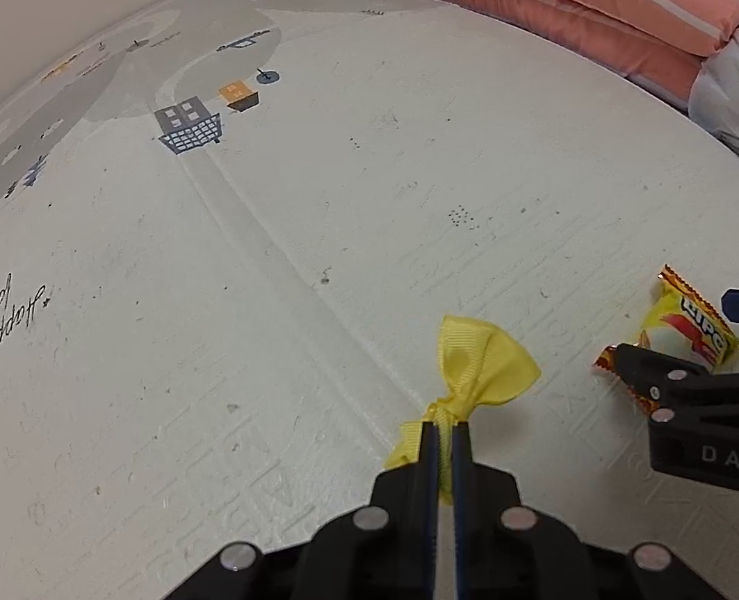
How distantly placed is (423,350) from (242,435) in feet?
0.309

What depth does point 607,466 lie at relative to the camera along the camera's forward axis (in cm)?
15.6

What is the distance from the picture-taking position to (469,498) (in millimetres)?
85

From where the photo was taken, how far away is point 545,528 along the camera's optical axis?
0.225ft

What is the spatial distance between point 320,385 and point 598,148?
0.263 meters

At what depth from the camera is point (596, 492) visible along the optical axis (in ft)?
0.494

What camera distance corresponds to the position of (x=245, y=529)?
0.161m

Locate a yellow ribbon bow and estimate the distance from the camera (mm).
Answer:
(482, 369), 127 mm

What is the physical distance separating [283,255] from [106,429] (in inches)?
5.56

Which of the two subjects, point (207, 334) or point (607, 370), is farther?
point (207, 334)

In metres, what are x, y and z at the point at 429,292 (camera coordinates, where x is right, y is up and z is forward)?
(0.031, 0.004, 0.217)

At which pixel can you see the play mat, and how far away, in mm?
(233,295), 228 mm

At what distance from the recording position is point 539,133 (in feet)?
0.950

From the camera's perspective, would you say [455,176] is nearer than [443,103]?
Yes

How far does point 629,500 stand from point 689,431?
79 mm

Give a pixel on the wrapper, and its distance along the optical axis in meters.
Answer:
(693, 331), 0.158 meters

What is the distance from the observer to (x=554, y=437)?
16.8 cm

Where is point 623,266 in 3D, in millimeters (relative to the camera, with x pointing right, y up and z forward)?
(145, 22, 215)

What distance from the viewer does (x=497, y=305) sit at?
8.23 inches

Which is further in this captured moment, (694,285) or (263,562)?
(694,285)
